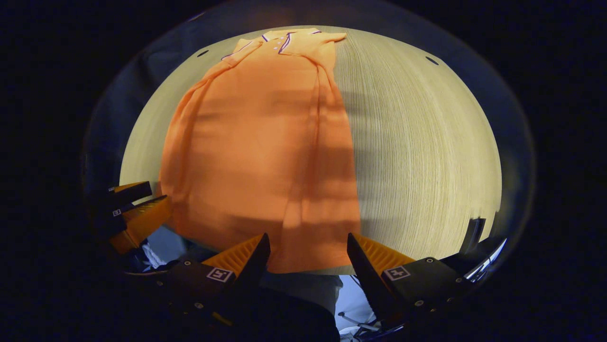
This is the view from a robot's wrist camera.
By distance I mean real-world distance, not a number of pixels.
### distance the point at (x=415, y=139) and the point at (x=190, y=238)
14.2 inches

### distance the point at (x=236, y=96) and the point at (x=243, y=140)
3.9 inches

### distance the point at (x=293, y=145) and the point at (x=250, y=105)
3.9 inches

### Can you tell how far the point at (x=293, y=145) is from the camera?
6.7 inches

